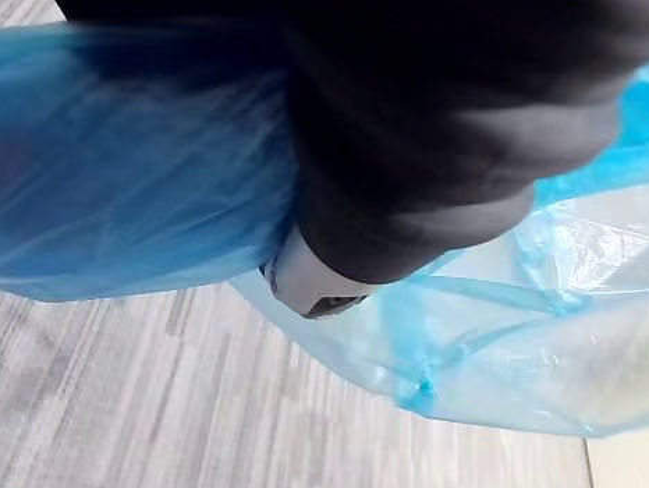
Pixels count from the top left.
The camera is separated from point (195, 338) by 0.795m.
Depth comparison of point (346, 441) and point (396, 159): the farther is point (346, 441).
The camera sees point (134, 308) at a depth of 0.699m.
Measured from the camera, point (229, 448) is 0.822m away.
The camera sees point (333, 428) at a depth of 1.106m.
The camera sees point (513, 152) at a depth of 0.074m.
